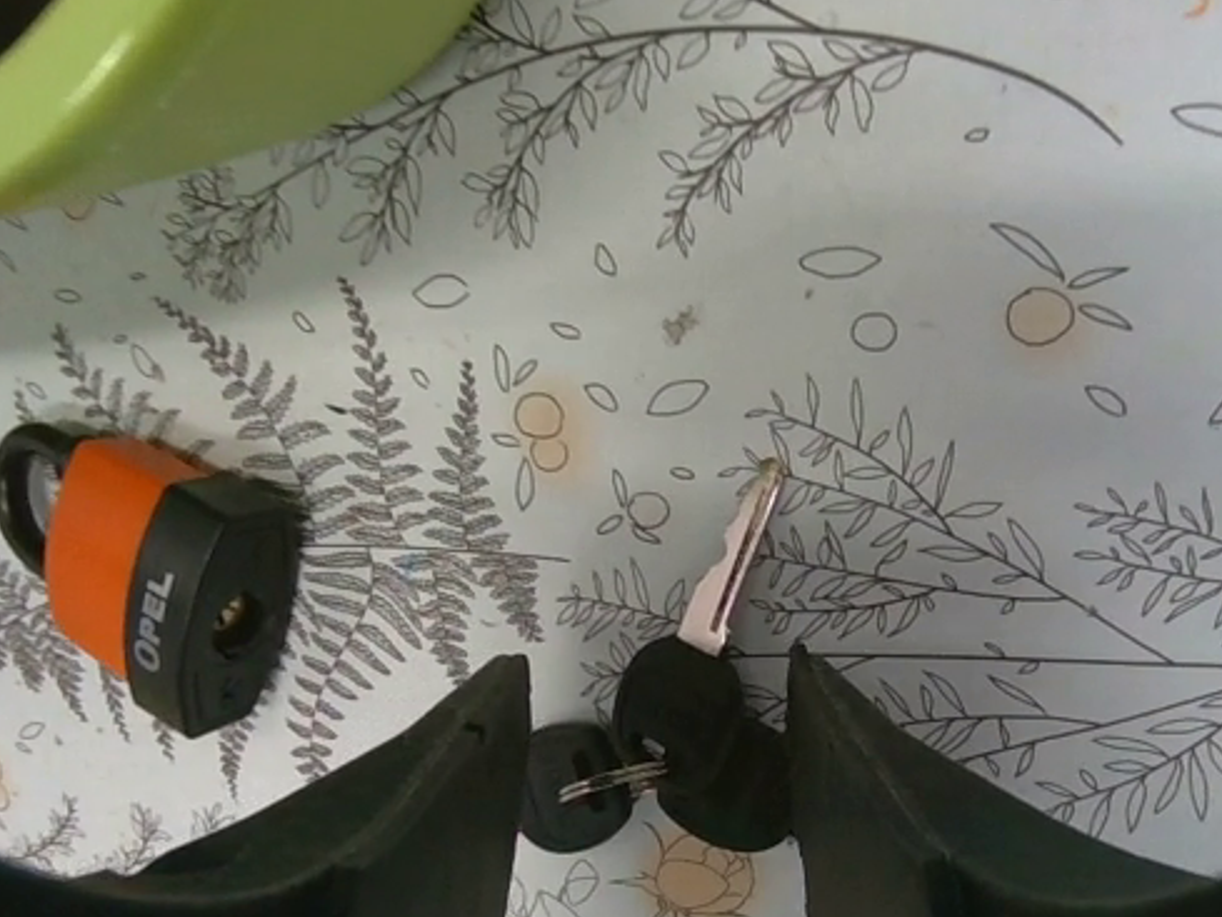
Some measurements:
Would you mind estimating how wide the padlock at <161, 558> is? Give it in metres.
0.042 metres
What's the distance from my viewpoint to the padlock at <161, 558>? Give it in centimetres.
16.8 centimetres
